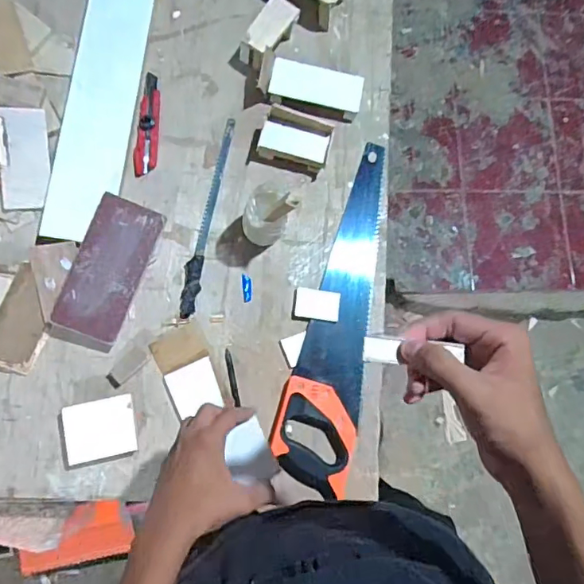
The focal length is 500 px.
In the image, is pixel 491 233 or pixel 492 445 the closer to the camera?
pixel 492 445

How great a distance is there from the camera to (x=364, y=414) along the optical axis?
0.717 metres

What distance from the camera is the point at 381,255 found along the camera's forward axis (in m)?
0.756

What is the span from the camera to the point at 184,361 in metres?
0.698

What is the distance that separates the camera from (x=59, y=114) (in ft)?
2.370

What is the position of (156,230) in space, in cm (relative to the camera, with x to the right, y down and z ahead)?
(-19.1, -8.7, 69.6)

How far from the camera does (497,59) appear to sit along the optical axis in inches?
58.19

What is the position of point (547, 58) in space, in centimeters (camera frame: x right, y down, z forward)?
(76.1, -69.5, 147.4)

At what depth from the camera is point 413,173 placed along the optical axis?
1.405 meters

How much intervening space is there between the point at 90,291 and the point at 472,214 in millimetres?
1094

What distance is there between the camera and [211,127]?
0.767m

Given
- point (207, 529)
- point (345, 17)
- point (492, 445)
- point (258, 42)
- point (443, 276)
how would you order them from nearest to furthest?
1. point (492, 445)
2. point (207, 529)
3. point (258, 42)
4. point (345, 17)
5. point (443, 276)

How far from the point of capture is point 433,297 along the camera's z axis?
1.362m

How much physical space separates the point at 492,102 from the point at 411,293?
2.065 feet

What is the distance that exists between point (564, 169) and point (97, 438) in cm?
142.8

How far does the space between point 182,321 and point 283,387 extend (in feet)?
0.566

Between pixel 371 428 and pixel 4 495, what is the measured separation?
499mm

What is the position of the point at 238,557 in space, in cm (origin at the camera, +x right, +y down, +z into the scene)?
(-5.0, 24.5, 45.7)

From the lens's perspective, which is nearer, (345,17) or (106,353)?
(106,353)

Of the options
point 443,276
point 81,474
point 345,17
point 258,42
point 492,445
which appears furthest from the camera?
point 443,276

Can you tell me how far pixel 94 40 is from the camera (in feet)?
2.485

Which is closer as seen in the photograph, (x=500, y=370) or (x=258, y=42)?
(x=500, y=370)

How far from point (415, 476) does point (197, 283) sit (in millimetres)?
1037
